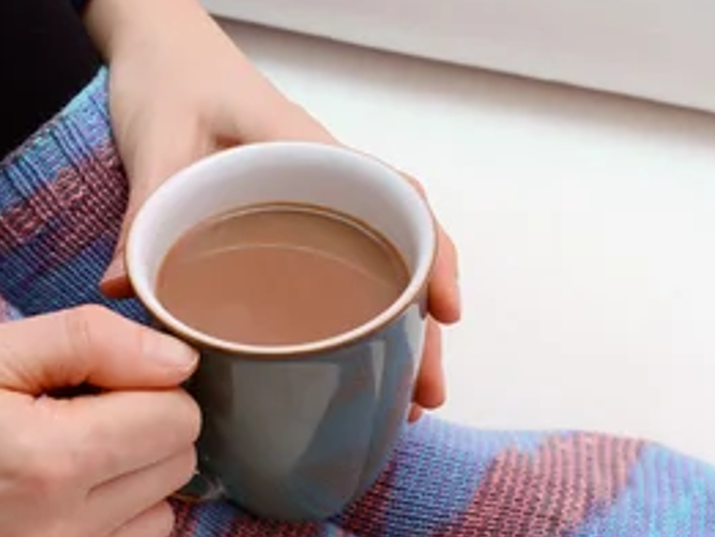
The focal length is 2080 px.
In terms of distance from the camera, does point <67, 521> exceed point <80, 184>? Answer: Nope.
So how far away from us is the gray mug @ <302, 387> in this picture? Answer in centimeters. Just the number. Answer: 58.5
I want to know how far point <67, 521> is from the gray mug @ <302, 387>. Answer in centimeters. Just the number. Answer: 8.4
Is point <138, 1> farther from the camera than point <291, 253>? Answer: Yep.
distance point <138, 1> and point <80, 184>
Answer in centimeters. Just the number. Answer: 8.1
